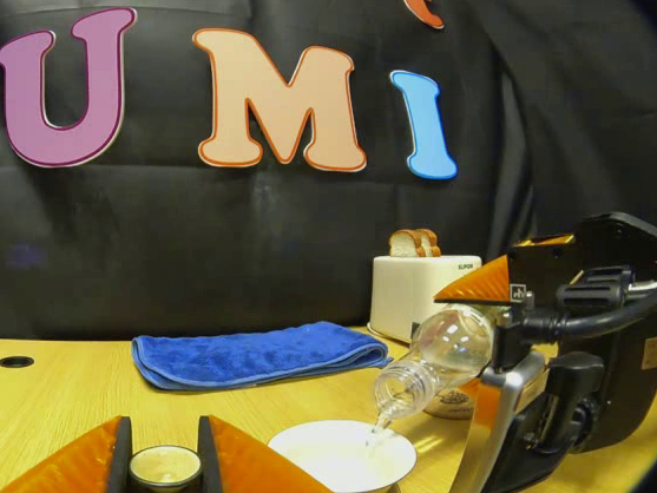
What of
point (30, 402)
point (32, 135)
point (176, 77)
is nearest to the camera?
point (30, 402)

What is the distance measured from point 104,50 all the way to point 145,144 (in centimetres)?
22.0

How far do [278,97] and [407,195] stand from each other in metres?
0.332

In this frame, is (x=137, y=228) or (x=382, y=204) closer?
(x=137, y=228)

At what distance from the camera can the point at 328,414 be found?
0.341 m

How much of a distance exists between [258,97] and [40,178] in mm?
416

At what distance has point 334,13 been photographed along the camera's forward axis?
2.400ft

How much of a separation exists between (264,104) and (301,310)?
1.390 feet

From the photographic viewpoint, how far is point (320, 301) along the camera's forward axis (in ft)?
2.270

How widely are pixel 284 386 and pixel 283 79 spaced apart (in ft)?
1.934

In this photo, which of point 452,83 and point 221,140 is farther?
point 452,83

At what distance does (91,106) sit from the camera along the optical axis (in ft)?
1.584

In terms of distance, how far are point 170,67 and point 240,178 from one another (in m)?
0.260

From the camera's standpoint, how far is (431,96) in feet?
2.713

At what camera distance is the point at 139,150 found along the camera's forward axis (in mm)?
537

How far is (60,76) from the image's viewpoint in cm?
45.7

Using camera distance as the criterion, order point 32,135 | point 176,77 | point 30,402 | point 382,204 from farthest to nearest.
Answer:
point 382,204, point 176,77, point 32,135, point 30,402

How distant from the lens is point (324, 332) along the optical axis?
0.590 meters

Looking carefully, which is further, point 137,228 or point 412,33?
point 412,33

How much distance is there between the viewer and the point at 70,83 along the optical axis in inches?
18.33

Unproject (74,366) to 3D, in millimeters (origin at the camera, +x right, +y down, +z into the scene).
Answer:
(-320, 187, 391)

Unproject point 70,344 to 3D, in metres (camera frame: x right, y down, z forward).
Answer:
(-0.397, 0.185, 0.477)

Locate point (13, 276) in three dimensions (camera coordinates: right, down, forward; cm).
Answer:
(-49.6, 5.5, 44.8)
